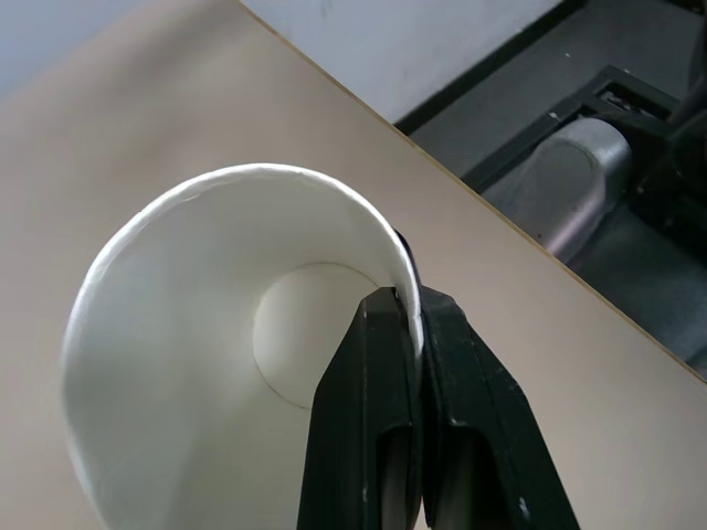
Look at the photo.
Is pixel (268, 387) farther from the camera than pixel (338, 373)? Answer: Yes
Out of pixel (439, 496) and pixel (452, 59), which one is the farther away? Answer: Pixel (452, 59)
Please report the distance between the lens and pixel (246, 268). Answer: 5.0 inches
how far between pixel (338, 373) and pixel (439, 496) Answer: 0.9 inches
